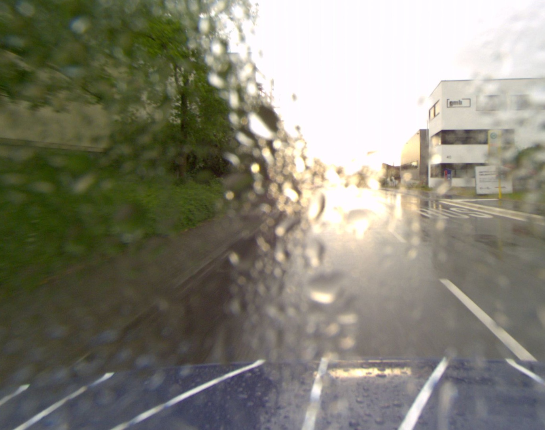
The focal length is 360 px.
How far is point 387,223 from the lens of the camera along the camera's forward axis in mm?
12106

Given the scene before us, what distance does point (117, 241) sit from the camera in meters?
7.56

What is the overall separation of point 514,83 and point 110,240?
41.9 meters

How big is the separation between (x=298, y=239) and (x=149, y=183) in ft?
21.1

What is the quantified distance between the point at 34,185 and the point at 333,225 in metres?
8.16

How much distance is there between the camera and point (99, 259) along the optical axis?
276 inches

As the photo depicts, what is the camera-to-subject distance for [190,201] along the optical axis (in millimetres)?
11858

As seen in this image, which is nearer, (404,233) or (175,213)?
(404,233)

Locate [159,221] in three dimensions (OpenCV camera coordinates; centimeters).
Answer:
(-262, 12, 927)

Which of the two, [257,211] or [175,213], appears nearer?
[175,213]

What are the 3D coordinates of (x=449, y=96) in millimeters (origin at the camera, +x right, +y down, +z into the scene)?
(19615, -12890, 36070)

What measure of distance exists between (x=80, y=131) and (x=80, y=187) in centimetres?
623

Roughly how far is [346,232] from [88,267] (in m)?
6.45

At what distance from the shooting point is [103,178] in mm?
12559

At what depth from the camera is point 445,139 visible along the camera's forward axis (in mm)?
36777

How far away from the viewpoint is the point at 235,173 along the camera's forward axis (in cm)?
2100

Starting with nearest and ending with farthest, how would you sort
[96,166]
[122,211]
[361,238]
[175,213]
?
[122,211] → [361,238] → [175,213] → [96,166]

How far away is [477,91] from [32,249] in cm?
4148

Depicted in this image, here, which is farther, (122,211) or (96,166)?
(96,166)

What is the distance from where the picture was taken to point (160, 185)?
13.6 m

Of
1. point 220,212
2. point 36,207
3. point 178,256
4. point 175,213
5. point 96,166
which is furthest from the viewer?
point 220,212

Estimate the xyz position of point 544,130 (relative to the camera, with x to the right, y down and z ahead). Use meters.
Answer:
(29.11, -8.87, 33.75)

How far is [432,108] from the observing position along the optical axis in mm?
43827
